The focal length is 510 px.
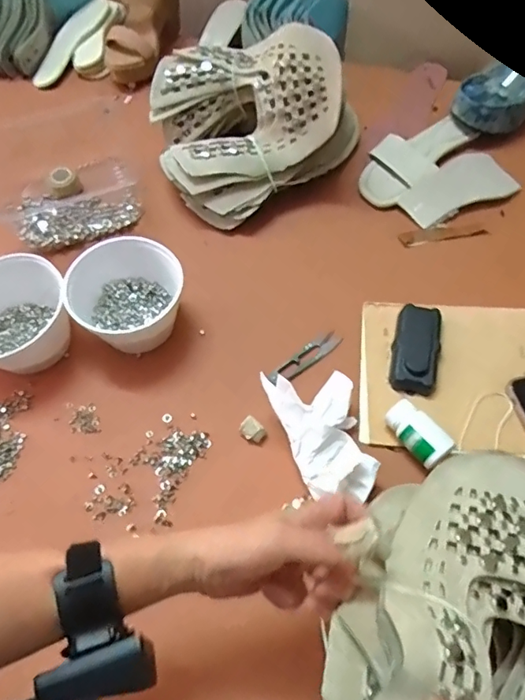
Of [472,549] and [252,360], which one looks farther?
[252,360]

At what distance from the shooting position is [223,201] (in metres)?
0.674

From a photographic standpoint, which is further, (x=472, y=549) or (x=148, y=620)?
(x=148, y=620)

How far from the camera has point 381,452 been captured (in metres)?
0.538

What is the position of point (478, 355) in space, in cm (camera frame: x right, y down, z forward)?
(24.6, 0.6, 58.5)

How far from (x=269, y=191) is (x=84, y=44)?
49.1 centimetres

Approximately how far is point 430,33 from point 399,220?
479mm

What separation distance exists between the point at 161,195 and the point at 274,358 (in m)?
0.290

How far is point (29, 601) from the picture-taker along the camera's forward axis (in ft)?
1.065

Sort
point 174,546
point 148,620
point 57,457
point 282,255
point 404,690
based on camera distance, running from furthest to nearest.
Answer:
point 282,255, point 57,457, point 148,620, point 174,546, point 404,690

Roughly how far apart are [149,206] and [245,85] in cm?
20.5

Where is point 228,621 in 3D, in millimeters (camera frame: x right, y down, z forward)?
(-30, 247, 466)

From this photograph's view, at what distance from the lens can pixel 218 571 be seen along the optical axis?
34.0cm

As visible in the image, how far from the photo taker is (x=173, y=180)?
2.284 ft

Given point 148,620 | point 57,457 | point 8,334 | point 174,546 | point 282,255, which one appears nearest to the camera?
point 174,546

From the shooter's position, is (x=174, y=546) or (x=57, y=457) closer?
(x=174, y=546)

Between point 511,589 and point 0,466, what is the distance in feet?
1.609

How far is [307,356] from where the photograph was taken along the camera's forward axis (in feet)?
1.968

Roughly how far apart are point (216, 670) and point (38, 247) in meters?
0.537

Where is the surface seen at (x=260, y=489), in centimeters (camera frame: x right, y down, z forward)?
(-0.2, 14.4, 52.7)

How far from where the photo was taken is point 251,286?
64.9cm

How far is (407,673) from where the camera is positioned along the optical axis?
296 millimetres

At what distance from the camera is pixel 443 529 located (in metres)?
0.383
